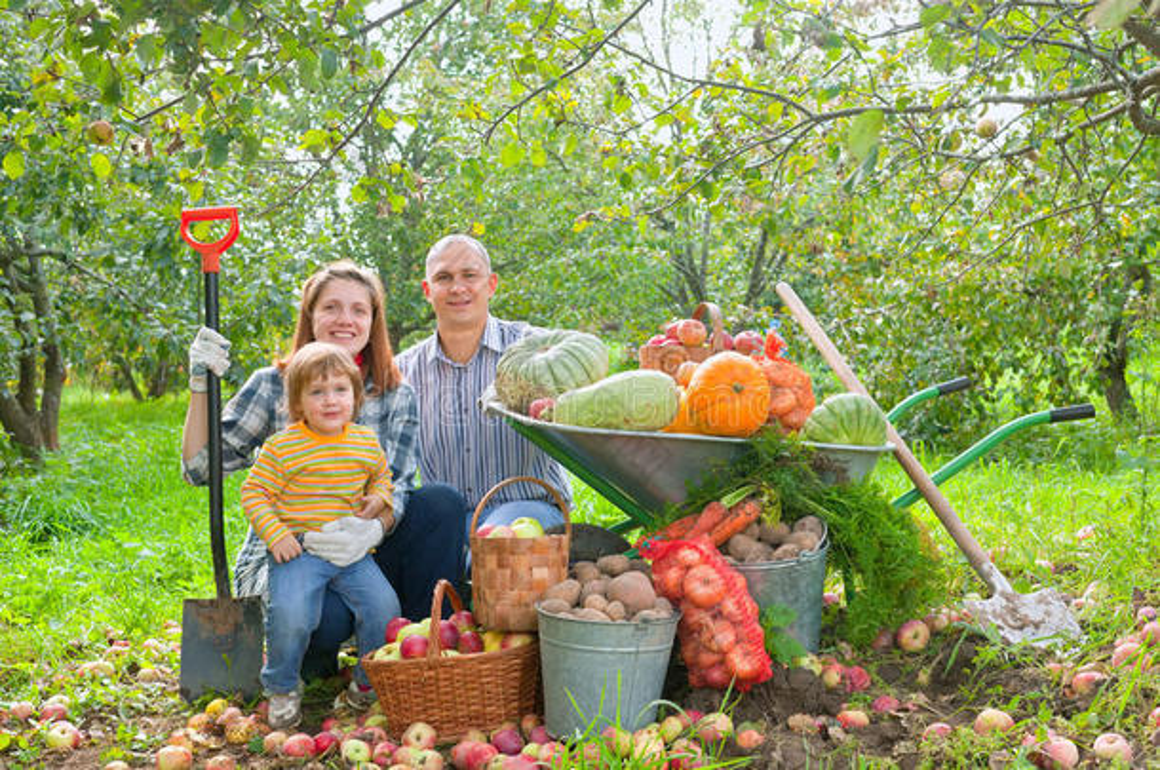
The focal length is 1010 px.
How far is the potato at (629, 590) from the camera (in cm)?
268.2
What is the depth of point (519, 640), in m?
2.807
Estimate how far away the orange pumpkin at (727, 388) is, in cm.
290.6
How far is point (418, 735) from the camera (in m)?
2.658
